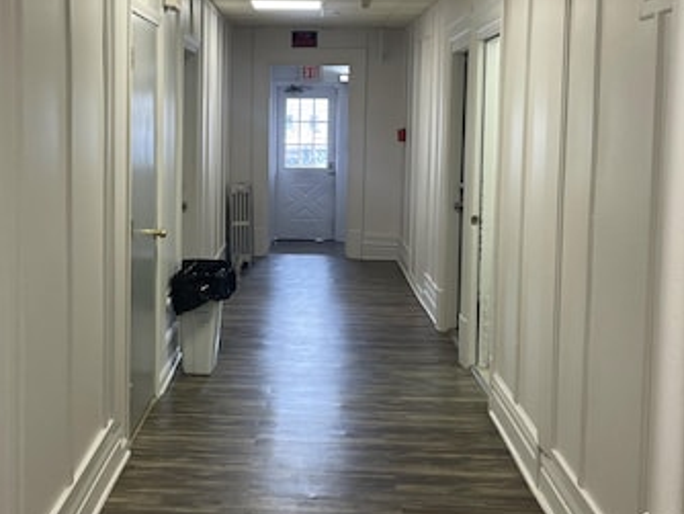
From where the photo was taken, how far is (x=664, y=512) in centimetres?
213

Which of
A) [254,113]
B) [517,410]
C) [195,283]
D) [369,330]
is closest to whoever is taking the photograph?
[517,410]

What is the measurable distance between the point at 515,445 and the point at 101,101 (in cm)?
251

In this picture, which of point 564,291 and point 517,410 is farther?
point 517,410

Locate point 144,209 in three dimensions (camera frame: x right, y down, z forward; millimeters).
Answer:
(-1013, -241, 4302)

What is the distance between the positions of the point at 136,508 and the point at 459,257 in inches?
140

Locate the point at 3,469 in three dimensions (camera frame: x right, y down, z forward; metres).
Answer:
(-0.94, 0.59, 2.35)

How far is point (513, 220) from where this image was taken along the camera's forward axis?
4380mm

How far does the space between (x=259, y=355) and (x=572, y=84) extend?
308 cm

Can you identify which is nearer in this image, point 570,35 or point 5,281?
point 5,281

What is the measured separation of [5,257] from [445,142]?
453cm

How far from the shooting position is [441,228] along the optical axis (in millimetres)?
6589

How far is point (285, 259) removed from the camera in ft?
31.6

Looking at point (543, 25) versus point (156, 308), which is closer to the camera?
point (543, 25)

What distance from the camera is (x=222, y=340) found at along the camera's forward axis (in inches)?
237

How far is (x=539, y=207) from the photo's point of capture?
3.86 m

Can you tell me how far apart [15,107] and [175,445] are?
230 centimetres

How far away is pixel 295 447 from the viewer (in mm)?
4188

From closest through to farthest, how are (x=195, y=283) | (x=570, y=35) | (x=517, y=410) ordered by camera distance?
(x=570, y=35), (x=517, y=410), (x=195, y=283)

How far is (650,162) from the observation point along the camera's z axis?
2.56 m

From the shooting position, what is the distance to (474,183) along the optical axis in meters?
5.61

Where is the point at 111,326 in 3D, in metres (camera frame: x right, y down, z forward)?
(-1.00, 0.30, 3.67)

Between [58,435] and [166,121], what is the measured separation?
2483 millimetres
